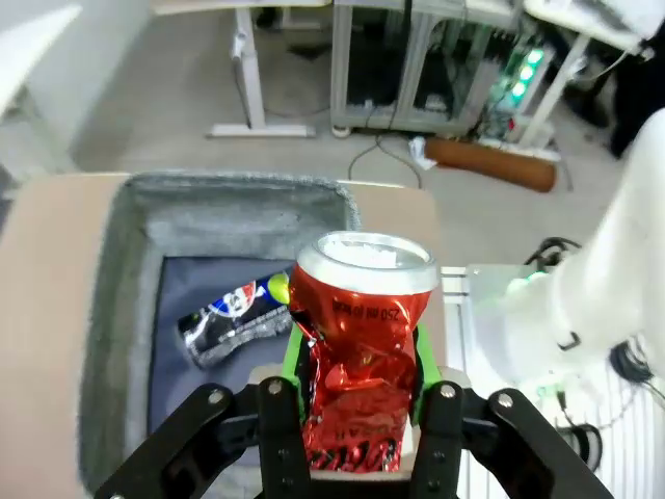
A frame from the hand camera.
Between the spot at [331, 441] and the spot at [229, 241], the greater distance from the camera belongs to the spot at [229, 241].
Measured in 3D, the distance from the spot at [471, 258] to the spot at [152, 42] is 2.28 metres.
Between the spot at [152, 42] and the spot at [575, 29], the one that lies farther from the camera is the spot at [152, 42].
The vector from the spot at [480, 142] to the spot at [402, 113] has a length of 0.41 metres.
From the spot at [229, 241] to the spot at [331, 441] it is 0.29 metres.
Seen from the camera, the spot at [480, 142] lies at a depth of 1.59 metres.
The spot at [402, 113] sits 1.47 metres from the camera.
